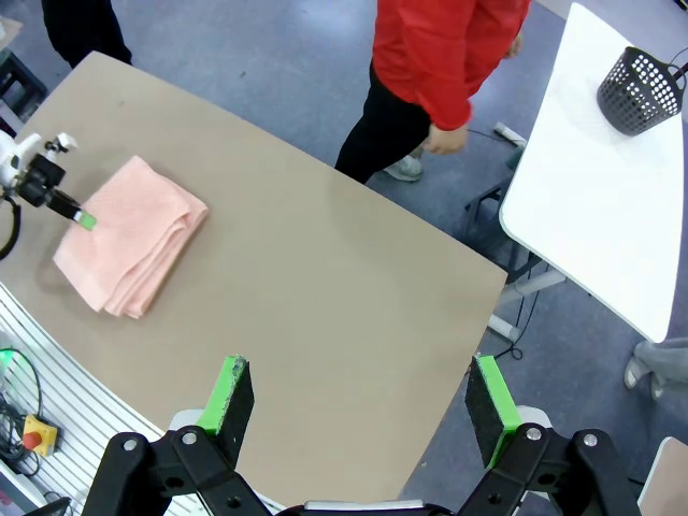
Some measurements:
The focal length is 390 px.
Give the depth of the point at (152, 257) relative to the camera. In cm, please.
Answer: Close to 62.3 cm.
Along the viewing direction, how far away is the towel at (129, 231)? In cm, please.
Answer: I'd estimate 62.6 cm.
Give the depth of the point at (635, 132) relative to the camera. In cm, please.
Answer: Its depth is about 88.9 cm.
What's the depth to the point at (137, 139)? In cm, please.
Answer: Close to 73.6 cm.
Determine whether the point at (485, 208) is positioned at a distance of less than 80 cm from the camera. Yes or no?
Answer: No.
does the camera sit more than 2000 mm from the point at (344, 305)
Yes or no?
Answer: No.
